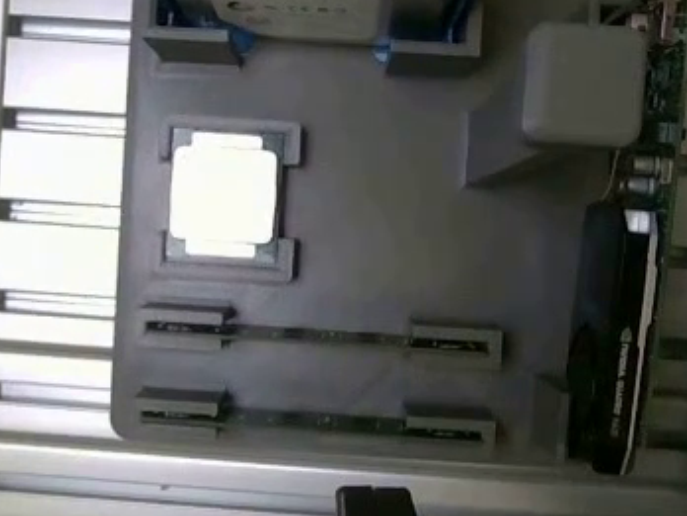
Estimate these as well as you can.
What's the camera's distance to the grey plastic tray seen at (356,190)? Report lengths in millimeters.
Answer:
326 millimeters
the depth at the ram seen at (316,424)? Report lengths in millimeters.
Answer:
327 millimeters
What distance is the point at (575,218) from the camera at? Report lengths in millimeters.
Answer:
326 millimeters
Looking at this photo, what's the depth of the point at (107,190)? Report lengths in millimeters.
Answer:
334 millimeters
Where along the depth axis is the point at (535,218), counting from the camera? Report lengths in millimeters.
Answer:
326 millimeters
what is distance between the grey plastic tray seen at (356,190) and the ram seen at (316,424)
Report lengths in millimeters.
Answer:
99 millimeters
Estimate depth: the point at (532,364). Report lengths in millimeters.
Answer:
326 millimeters
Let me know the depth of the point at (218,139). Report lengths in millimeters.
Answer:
315 millimeters
